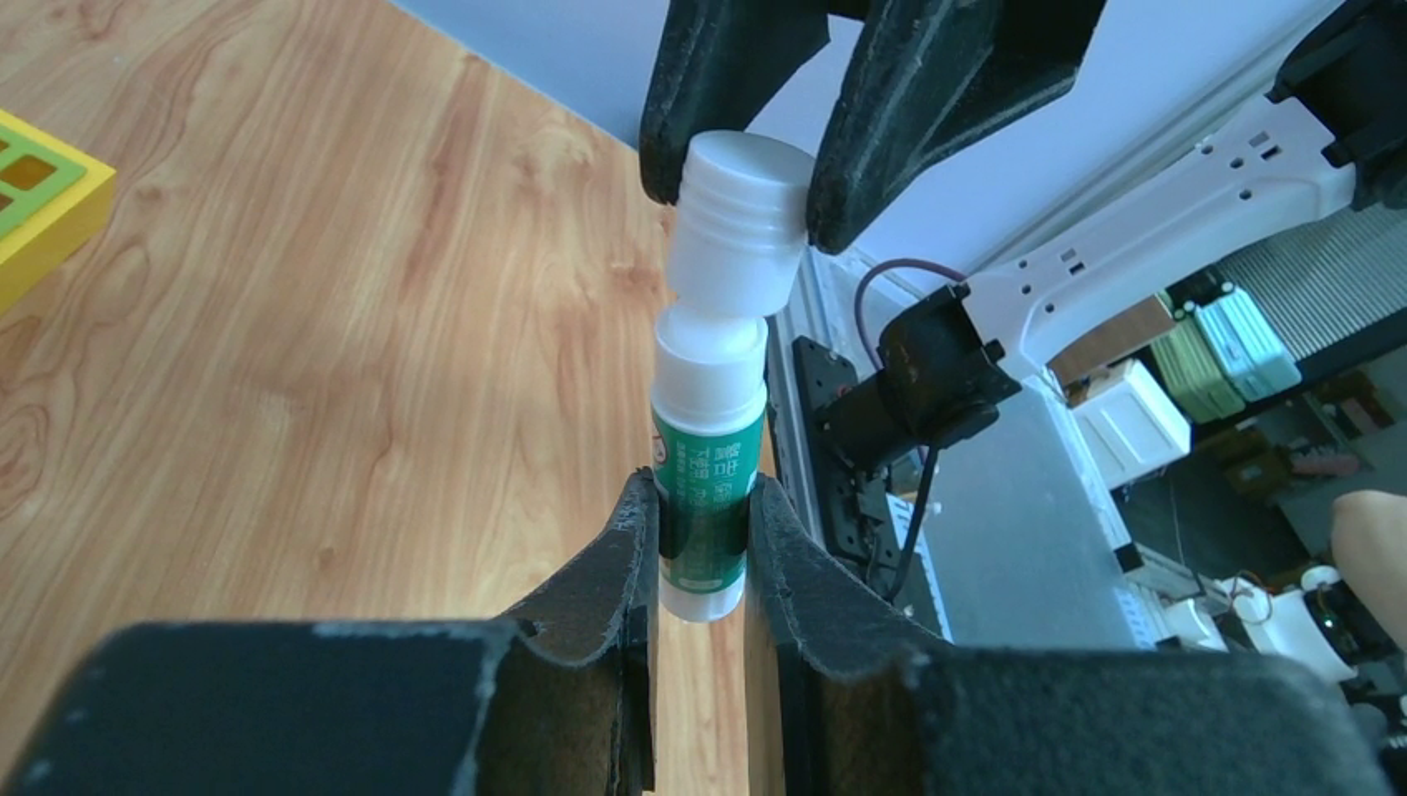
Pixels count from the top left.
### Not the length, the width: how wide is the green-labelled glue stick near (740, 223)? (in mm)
~17 mm

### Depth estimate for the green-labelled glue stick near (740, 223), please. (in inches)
~4 in

